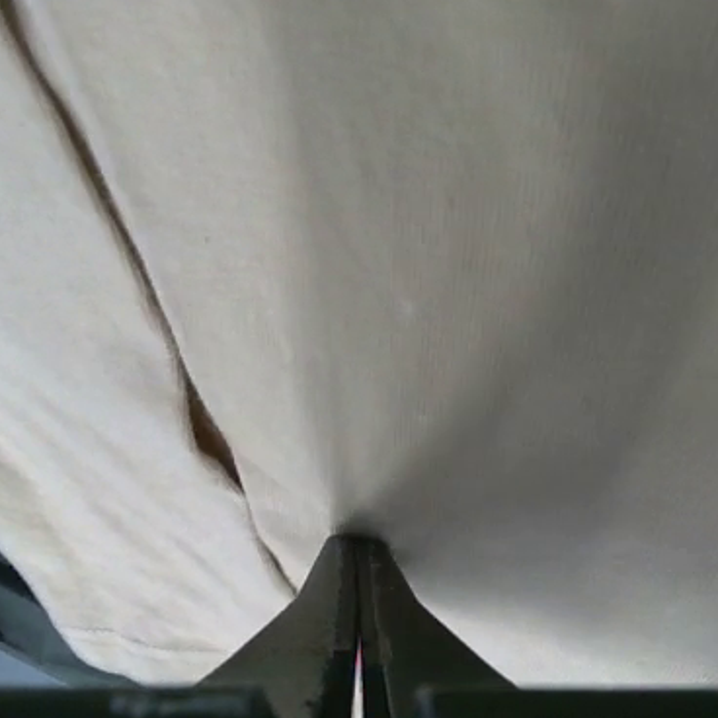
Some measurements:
Tell me the sideways distance I'd have to cover to line up with the tan cloth located at [568, 289]. No need to be exact.
24 mm right

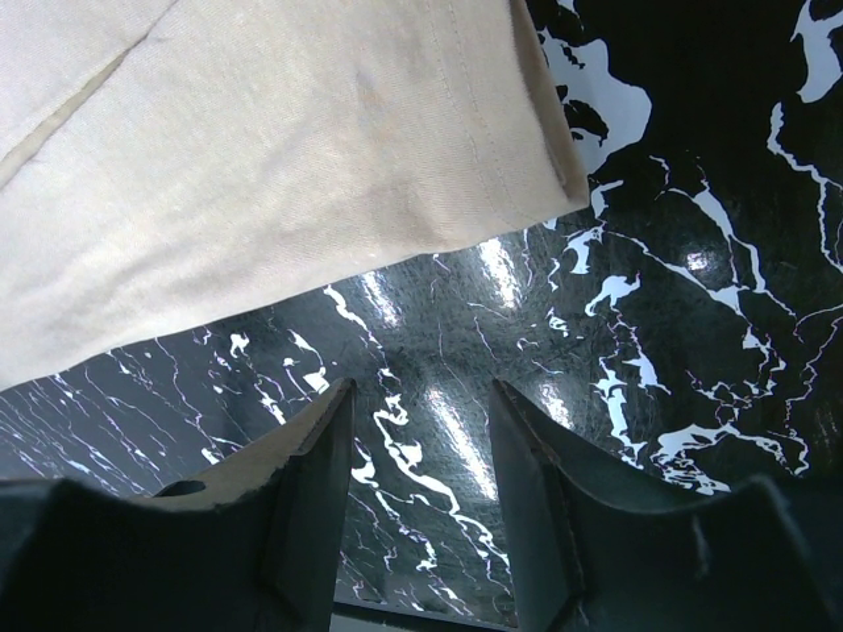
Tell me the sideways distance I'd have to cover to line up with the tan cloth located at [258, 152]. No need to be exact.
58 mm left

